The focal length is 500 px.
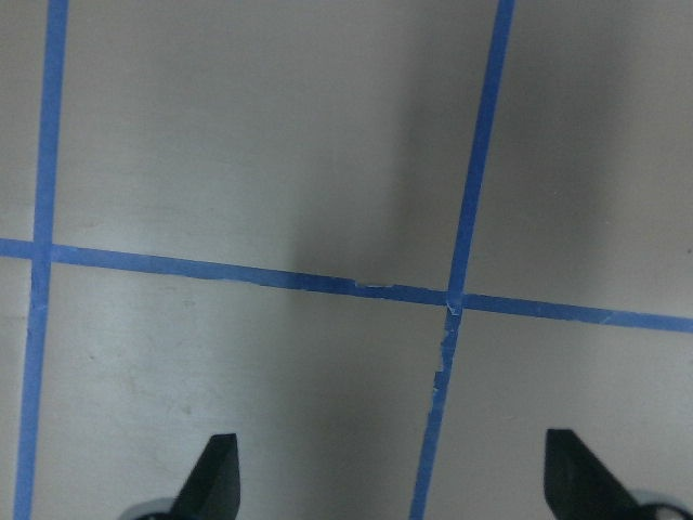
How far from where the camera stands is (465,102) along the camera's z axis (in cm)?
29.4

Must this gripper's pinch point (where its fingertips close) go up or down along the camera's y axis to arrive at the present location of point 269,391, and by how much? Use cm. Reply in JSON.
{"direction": "down", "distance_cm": 2.2}

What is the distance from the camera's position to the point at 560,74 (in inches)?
11.72

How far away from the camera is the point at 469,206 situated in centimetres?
30.4

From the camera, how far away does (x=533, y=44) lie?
29.3 cm

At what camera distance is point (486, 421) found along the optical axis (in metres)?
0.327

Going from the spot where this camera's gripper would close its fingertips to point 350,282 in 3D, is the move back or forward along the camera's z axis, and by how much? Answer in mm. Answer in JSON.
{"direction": "forward", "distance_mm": 142}

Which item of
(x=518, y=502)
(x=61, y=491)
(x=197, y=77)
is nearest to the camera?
(x=197, y=77)

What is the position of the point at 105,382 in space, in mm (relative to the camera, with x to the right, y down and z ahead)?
(-143, 71, 294)

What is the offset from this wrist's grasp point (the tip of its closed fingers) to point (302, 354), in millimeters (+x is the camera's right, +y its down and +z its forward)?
(-41, -1, 145)

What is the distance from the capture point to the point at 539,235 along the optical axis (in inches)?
12.27

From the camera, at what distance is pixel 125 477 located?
304 mm

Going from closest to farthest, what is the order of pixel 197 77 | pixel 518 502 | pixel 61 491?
1. pixel 197 77
2. pixel 61 491
3. pixel 518 502

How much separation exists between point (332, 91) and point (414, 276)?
0.118m

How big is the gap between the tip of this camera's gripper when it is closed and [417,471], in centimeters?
18.6

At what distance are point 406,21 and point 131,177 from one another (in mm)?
177

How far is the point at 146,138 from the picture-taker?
276 millimetres

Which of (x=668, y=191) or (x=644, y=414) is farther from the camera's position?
(x=644, y=414)

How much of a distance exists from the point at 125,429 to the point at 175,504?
0.215 m

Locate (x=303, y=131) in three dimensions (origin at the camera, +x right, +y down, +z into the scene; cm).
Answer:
(-2.6, -7.4, 28.6)

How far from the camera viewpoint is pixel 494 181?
0.303 m

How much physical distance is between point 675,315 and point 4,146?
1.368ft

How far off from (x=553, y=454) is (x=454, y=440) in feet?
0.652

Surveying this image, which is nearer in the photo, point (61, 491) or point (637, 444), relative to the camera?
point (61, 491)

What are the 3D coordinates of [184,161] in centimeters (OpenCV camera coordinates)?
(-9.2, -5.6, 28.1)

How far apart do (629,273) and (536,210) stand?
0.254ft

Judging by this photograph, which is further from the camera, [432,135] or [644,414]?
[644,414]
